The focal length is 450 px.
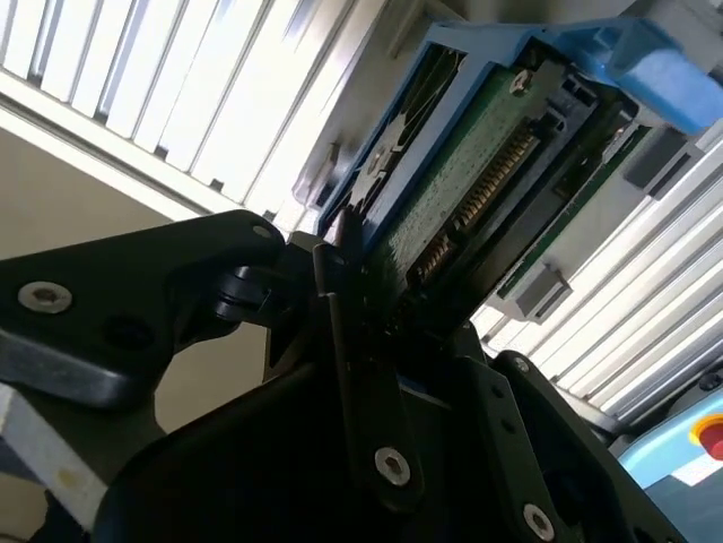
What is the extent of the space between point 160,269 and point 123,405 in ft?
0.090

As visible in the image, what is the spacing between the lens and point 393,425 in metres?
0.075

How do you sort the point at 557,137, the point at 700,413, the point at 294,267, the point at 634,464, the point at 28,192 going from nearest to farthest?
the point at 557,137, the point at 294,267, the point at 28,192, the point at 700,413, the point at 634,464

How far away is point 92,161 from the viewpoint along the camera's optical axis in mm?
294

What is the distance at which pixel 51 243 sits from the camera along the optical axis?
32.9cm

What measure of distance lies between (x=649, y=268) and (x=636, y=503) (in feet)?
0.970

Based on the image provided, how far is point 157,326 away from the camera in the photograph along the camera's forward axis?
0.073 meters

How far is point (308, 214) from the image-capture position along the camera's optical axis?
312 mm

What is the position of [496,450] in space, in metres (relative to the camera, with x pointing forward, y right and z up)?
(0.078, 0.024, -0.032)

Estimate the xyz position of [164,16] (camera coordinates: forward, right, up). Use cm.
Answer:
(25.3, -11.2, 14.4)

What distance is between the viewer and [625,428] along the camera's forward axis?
40.8 cm

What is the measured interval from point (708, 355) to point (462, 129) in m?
0.379

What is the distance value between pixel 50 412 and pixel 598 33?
0.370 ft

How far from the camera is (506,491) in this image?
7.0 centimetres

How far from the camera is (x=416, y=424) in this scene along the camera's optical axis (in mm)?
88

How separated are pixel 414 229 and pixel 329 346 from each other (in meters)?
0.045

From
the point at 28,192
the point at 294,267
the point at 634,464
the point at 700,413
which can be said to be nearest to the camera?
the point at 294,267

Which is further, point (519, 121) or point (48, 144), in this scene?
point (48, 144)

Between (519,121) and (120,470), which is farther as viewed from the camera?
(519,121)

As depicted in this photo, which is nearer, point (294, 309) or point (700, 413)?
point (294, 309)

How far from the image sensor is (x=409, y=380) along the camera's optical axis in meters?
0.115

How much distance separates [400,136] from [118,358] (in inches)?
4.93

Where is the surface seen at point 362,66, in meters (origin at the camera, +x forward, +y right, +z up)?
(0.261, 0.002, 0.119)
